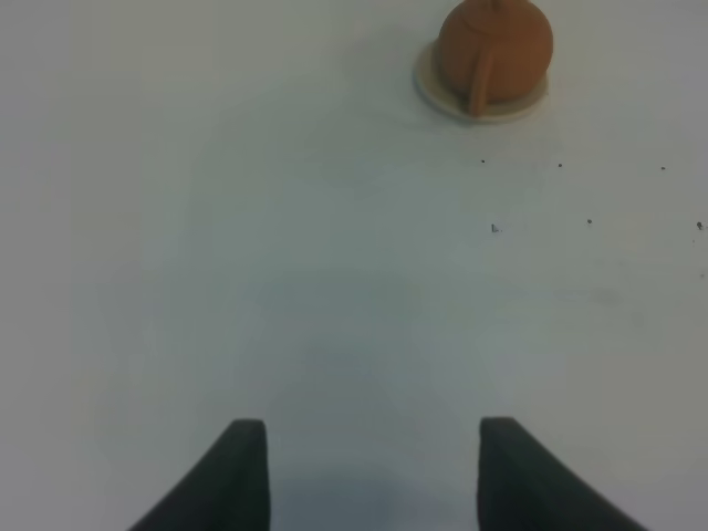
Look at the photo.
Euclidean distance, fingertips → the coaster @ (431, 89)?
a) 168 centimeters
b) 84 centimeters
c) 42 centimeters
c
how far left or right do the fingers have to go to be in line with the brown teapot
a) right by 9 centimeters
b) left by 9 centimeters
a
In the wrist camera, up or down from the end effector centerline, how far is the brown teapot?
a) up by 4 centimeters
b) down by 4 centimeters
a
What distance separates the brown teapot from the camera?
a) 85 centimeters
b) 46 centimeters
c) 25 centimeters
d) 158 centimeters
b
